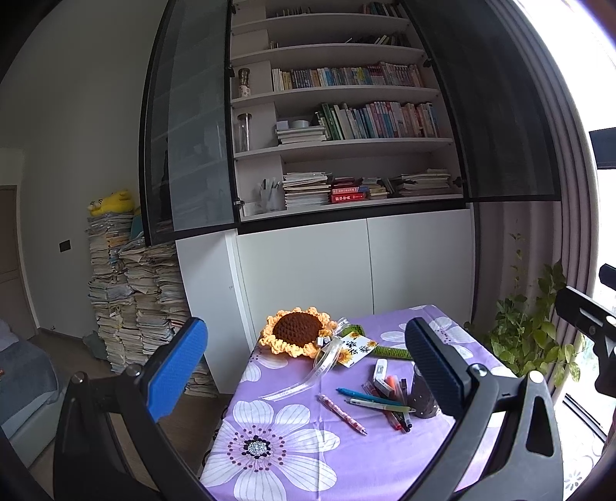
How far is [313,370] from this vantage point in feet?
1.498

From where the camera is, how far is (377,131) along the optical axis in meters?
0.983

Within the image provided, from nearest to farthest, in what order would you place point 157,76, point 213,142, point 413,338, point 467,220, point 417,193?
1. point 413,338
2. point 157,76
3. point 213,142
4. point 467,220
5. point 417,193

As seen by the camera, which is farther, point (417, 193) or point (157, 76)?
point (417, 193)

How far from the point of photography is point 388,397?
1.169 feet

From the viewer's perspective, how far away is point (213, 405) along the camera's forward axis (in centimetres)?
98.1

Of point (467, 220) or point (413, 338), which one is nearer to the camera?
point (413, 338)

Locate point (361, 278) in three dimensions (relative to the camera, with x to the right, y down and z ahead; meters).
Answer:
(0.211, 0.104, 0.933)

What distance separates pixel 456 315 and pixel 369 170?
0.862 meters

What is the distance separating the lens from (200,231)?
613mm

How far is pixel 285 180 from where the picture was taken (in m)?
0.960

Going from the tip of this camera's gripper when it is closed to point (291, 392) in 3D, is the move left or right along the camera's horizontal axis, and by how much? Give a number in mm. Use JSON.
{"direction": "left", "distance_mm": 37}

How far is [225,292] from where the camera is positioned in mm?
876

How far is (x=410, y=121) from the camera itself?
3.193 feet

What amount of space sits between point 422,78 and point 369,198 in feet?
2.664

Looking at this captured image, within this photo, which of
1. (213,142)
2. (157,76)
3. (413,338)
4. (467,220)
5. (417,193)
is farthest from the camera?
(417,193)

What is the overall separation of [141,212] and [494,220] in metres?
1.240

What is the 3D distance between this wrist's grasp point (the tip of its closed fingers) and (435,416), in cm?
36.0

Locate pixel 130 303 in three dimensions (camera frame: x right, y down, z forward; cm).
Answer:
(-98.4, 28.3, 100.4)

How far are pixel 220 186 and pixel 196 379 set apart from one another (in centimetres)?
98.7

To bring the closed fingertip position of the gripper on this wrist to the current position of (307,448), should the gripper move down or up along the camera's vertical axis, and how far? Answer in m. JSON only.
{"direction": "down", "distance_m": 0.272}

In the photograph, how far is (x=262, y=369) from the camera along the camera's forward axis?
51.8cm

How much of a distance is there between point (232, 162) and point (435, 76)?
106.6 centimetres

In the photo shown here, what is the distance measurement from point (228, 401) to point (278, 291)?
2.304 feet

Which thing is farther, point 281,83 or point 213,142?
point 281,83

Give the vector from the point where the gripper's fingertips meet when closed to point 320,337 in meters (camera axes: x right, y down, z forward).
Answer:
(0.026, 0.172, 0.419)

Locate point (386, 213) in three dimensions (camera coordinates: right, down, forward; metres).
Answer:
(0.310, -0.154, 0.911)
